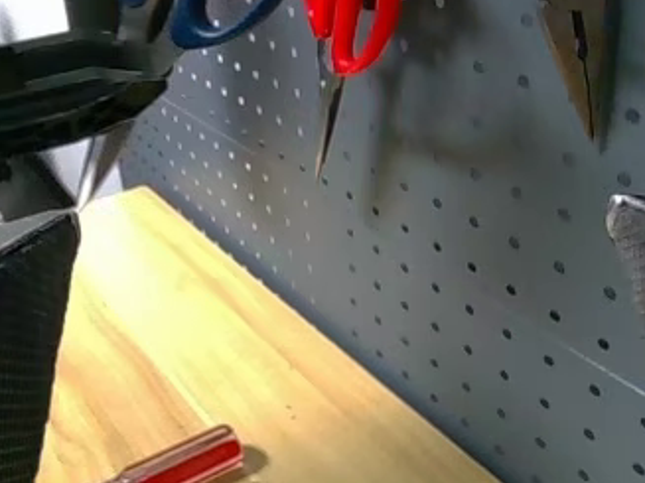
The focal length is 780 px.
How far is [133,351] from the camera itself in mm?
517

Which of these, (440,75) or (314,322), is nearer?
(440,75)

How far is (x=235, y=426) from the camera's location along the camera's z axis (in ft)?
1.489

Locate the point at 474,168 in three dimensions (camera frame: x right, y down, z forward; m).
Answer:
(0.070, -0.034, 0.363)

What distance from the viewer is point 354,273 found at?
1.660 ft

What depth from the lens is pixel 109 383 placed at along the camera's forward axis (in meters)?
0.493

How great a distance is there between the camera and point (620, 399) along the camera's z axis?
35.4 cm

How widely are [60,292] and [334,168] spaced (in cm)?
38.8

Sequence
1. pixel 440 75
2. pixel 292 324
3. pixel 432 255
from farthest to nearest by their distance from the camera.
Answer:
pixel 292 324 → pixel 432 255 → pixel 440 75

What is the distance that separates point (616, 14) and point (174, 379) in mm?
339

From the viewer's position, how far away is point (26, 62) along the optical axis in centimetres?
27.3

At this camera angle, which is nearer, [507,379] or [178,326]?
[507,379]

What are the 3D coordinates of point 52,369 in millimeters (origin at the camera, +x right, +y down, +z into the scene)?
(-32, 15, 91)

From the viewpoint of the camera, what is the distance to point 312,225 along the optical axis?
0.528m

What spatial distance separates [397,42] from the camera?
1.202ft

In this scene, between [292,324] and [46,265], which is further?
[292,324]

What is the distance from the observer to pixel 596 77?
270mm

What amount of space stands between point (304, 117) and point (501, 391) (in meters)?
0.198

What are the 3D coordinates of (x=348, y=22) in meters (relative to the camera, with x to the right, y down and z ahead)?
(0.011, -0.093, 0.324)

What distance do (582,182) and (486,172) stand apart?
0.178 ft

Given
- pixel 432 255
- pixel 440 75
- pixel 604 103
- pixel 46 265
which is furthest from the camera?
pixel 432 255

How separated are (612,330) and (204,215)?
0.418 meters

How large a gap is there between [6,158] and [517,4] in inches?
8.09
